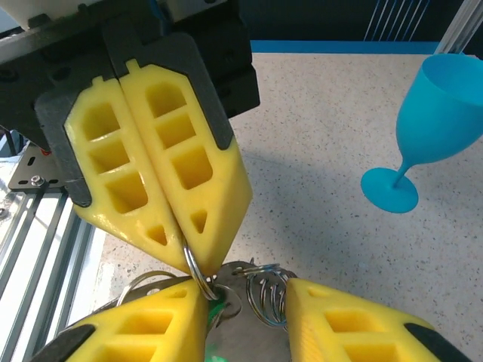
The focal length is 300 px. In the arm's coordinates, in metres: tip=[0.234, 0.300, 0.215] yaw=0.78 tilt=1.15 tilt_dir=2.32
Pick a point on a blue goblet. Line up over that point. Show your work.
Blue goblet: at (440, 118)
Where the gripper would land: below the picture
Offset right in the picture ≈ 0.177 m
Offset up in the picture ≈ 0.176 m
Picture right, in the arm's axes = (cos(yaw), sin(yaw)) = (cos(0.78), sin(0.78)) = (0.711, 0.703)
Picture up, in the arm's axes = (-sin(yaw), cos(yaw)) = (-0.703, 0.711)
Move = offset right * picture right + offset up * picture up = 0.177 * (0.711, 0.703) + 0.176 * (-0.703, 0.711) = (0.002, 0.250) m
Goal = tip + move = (0.234, 0.300) + (0.002, 0.250) = (0.236, 0.550) m
Length of the move = sqrt(0.002^2 + 0.250^2) = 0.250 m
Lined up before moving (within 0.02 m)? 0.250 >= 0.02, so no
